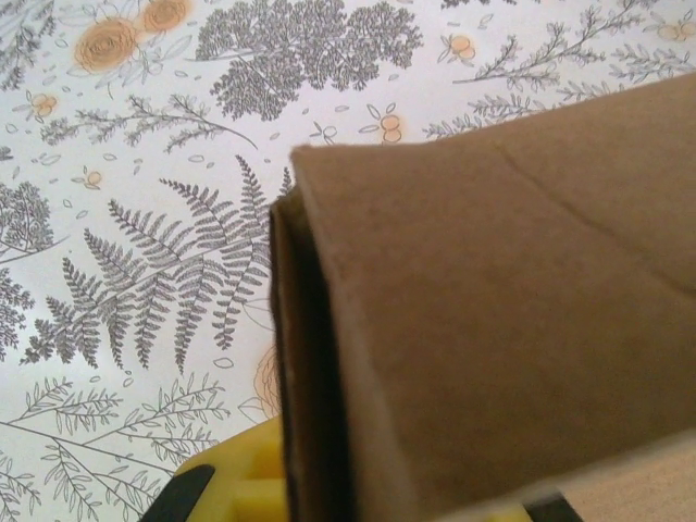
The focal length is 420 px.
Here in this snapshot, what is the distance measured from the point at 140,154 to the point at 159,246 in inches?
2.25

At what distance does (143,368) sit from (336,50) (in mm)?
195

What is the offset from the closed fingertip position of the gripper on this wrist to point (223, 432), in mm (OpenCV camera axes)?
(-58, 40, 90)

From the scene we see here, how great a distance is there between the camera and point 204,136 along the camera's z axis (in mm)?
231

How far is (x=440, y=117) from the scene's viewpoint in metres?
0.217

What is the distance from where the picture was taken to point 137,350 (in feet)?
0.653

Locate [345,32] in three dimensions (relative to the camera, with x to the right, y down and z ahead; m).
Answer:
(-0.004, -0.132, 0.241)

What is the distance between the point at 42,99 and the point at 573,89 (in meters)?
0.302

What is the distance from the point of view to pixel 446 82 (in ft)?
0.733

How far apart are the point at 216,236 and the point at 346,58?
122 millimetres

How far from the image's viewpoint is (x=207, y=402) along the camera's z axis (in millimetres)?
188

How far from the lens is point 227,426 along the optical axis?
0.604 ft

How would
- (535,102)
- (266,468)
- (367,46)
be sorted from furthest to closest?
(367,46), (535,102), (266,468)

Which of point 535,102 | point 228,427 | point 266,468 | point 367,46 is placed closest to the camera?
point 266,468

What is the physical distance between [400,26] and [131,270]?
197 mm

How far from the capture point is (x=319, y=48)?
0.787 feet

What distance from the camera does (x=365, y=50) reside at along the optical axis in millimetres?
236

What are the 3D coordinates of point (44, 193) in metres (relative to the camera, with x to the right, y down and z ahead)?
(-0.170, -0.038, 0.232)

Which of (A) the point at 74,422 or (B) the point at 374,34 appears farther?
(B) the point at 374,34

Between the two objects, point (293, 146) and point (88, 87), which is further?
point (88, 87)

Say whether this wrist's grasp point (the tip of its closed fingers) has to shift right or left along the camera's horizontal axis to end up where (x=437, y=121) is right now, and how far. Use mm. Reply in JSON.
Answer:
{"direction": "right", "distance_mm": 42}

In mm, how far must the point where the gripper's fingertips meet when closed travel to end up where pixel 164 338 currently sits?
139

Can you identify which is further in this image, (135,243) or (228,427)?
(135,243)

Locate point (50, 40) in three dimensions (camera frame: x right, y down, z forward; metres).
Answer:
(-0.191, -0.140, 0.266)

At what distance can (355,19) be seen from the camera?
9.57 inches

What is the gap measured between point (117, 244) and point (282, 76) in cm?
12.7

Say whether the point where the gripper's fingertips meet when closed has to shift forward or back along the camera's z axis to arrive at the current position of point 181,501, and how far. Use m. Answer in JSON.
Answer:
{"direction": "back", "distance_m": 0.038}
